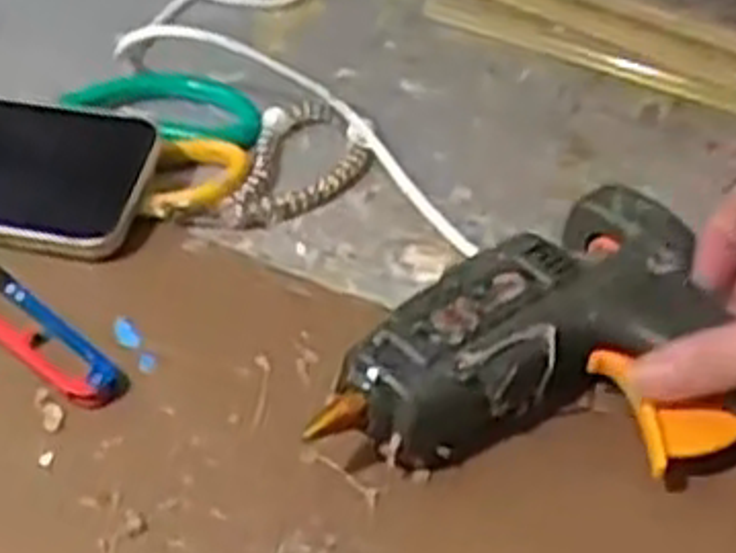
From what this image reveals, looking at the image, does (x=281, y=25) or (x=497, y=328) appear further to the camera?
(x=281, y=25)

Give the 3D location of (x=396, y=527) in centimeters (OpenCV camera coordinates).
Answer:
(1.0, 8.6, 43.9)

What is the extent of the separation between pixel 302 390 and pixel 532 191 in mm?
168

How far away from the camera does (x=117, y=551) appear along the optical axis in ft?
1.407

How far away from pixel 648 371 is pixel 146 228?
221 millimetres

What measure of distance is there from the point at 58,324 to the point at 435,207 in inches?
6.76

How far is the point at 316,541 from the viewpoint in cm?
43.4

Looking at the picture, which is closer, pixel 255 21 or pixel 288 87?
pixel 288 87

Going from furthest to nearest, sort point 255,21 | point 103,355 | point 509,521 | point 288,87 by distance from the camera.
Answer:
point 255,21
point 288,87
point 103,355
point 509,521

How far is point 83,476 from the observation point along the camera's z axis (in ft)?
1.490

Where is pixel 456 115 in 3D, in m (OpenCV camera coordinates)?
(0.041, -0.075, 0.616)

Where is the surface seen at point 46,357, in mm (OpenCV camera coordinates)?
(-125, 31, 492)

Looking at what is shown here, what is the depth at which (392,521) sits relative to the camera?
17.36 inches

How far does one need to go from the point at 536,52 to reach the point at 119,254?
0.810 feet

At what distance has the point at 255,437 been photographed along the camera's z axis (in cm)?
47.3

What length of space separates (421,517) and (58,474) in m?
0.130

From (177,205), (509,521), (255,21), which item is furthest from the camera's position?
(255,21)

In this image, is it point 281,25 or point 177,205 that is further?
point 281,25

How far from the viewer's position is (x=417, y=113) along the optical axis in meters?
0.624

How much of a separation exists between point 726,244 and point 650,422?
0.081 metres

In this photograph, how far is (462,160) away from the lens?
59.9cm

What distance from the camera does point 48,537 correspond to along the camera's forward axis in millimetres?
432

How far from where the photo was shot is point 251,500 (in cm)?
44.8
